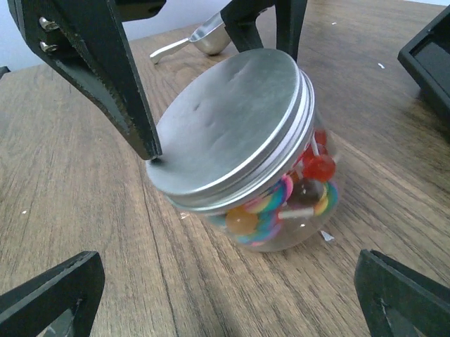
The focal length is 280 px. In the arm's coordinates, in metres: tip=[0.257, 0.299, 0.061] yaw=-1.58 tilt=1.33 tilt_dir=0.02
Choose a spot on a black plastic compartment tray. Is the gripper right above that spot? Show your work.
Black plastic compartment tray: pixel (424, 57)
Going straight down, the gripper lands at: (239, 325)
Error right in the image ≈ 0.165 m
Error up in the image ≈ 0.187 m
Image right, in the arm's axes = (cos(yaw), sin(yaw)) = (cos(-1.58), sin(-1.58)) = (-0.009, -1.000)
Image up, in the arm's axes = (-sin(yaw), cos(yaw)) = (1.000, -0.009)
Move = error right × image right + error up × image up = 0.165 × (-0.009, -1.000) + 0.187 × (1.000, -0.009) = (0.186, -0.167) m
New position = tip + move = (0.257, 0.299) + (0.186, -0.167) = (0.443, 0.132) m
Distance to move = √(0.186² + (-0.167)²) = 0.250 m
Lined up (within 0.02 m)? 0.250 ≥ 0.02, so no
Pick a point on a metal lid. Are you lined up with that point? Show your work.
Metal lid: pixel (235, 129)
Going straight down, the gripper lands at: (239, 325)
Error right in the image ≈ 0.006 m
Error up in the image ≈ 0.042 m
Image right, in the arm's axes = (cos(yaw), sin(yaw)) = (cos(-1.58), sin(-1.58)) = (-0.009, -1.000)
Image up, in the arm's axes = (-sin(yaw), cos(yaw)) = (1.000, -0.009)
Move = error right × image right + error up × image up = 0.006 × (-0.009, -1.000) + 0.042 × (1.000, -0.009) = (0.042, -0.006) m
New position = tip + move = (0.257, 0.299) + (0.042, -0.006) = (0.299, 0.293) m
Distance to move = √(0.042² + (-0.006)²) = 0.042 m
Lined up (within 0.02 m)? 0.042 ≥ 0.02, so no
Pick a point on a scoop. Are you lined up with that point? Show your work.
Scoop: pixel (209, 38)
Going straight down, the gripper lands at: (239, 325)
Error right in the image ≈ -0.026 m
Error up in the image ≈ 0.353 m
Image right, in the arm's axes = (cos(yaw), sin(yaw)) = (cos(-1.58), sin(-1.58)) = (-0.009, -1.000)
Image up, in the arm's axes = (-sin(yaw), cos(yaw)) = (1.000, -0.009)
Move = error right × image right + error up × image up = -0.026 × (-0.009, -1.000) + 0.353 × (1.000, -0.009) = (0.353, 0.023) m
New position = tip + move = (0.257, 0.299) + (0.353, 0.023) = (0.610, 0.322) m
Distance to move = √(0.353² + 0.023²) = 0.354 m
Lined up (within 0.02 m)? 0.354 ≥ 0.02, so no
